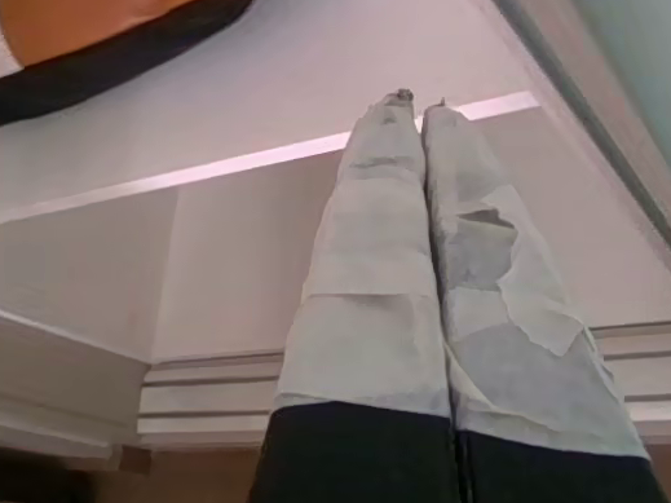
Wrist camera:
What depth does the camera see pixel [97, 378] at, in centimetres? No need to be exact.
110 cm
What depth does the camera see pixel [70, 175] at, in centimetres? No need to be exact.
61 cm
What depth does the camera see pixel [235, 159] at, in centimetres? No need to be exact.
52 cm
What depth does the camera see pixel [51, 330] at, in centimetres? No need to be exact.
101 cm
What depth does the camera see pixel [512, 27] at, in centimetres? No need to be exact.
26 cm
What depth does the camera see pixel [312, 204] at, in centimetres? No need to be exact.
106 cm
How far from the camera would you say pixel [263, 376] is, in centimetres? No need to be exact.
105 cm
